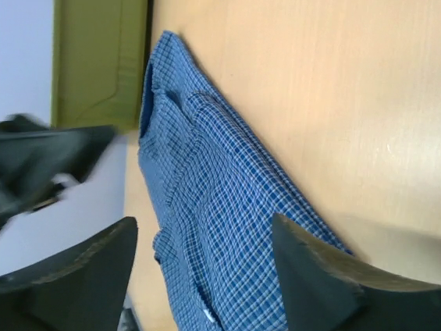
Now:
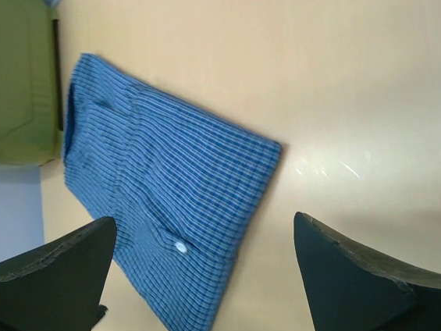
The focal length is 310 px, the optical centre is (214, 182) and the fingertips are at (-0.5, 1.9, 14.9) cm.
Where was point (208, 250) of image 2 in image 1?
out of view
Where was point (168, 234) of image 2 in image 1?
[199, 295]
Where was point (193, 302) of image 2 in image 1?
out of view
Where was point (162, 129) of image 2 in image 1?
[218, 161]
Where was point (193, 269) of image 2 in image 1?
out of view
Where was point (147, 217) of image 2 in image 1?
[185, 258]
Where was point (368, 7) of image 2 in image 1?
out of view
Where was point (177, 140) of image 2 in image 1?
[228, 185]
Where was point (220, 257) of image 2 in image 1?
out of view
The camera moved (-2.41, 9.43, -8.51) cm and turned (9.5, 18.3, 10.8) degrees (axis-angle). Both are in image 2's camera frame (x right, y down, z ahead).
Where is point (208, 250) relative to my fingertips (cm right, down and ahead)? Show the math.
In image 1: out of view, so can't triangulate
Estimated depth ≈ 29.2 cm
Right of the camera = (x − centre x) × depth ÷ focal length = (208 − 214) × 29.2 ÷ 310 = -0.6 cm
Down from the camera = (y − centre y) × depth ÷ focal length = (250 − 182) × 29.2 ÷ 310 = 6.4 cm
Offset = (right, down, depth) − fingertips = (-0.6, 6.4, 29.2) − (-0.5, 1.9, 14.9) = (-0.1, 4.5, 14.3) cm
Is that point where the fingertips would close? no
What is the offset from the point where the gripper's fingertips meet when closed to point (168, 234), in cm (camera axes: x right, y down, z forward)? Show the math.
In image 1: (199, 295)
Lens distortion: small
Corrected for the turn = (199, 295) rotated by (-9.5, -18.3, -10.8) degrees = (120, 378)
Shift in y = 378 − 234 = 144 px
Pixels from centre = 378 − 182 = 196 px
Depth = (focal length × move down − pixels from centre × move ahead) ÷ shift = (310 × 9.43 − 196 × (-8.51)) ÷ 144 = (2923.3 − (-1667.96)) ÷ 144 = 4591.26 ÷ 144 = 31.9 cm
Right of the camera = (x − centre x) × depth ÷ focal length = (168 − 214) × 31.9 ÷ 310 = -4.7 cm
Down from the camera = (y − centre y) × depth ÷ focal length = (234 − 182) × 31.9 ÷ 310 = 5.4 cm
Offset = (right, down, depth) − fingertips = (-4.7, 5.4, 31.9) − (-0.5, 1.9, 14.9) = (-4.2, 3.5, 17.0) cm
Is that point where the fingertips would close? no
